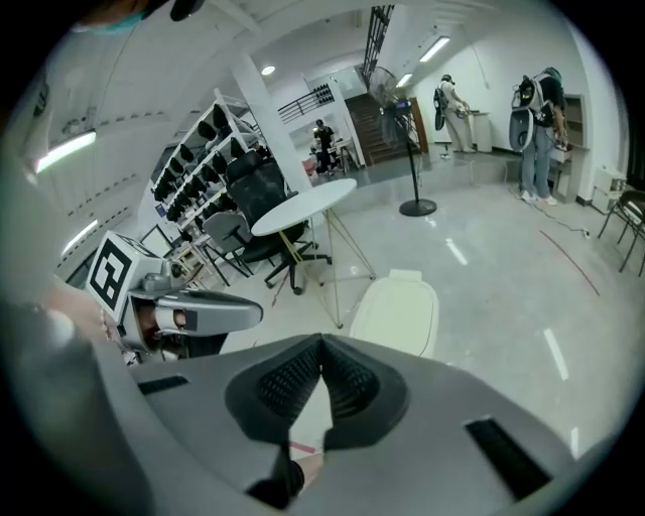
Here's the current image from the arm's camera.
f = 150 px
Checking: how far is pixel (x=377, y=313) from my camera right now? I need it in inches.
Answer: roughly 15.2 in
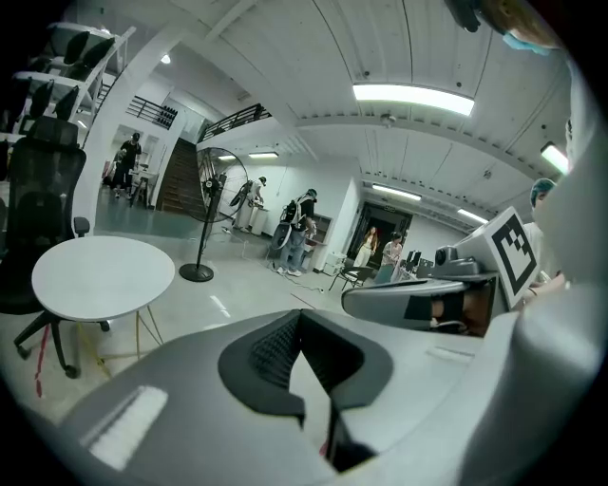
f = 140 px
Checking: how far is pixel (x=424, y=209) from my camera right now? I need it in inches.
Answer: roughly 151.1 in
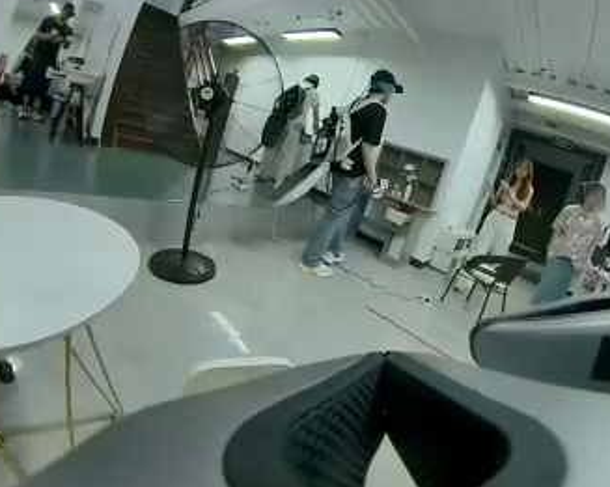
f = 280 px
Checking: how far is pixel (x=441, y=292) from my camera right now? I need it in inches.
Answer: roughly 97.4 in
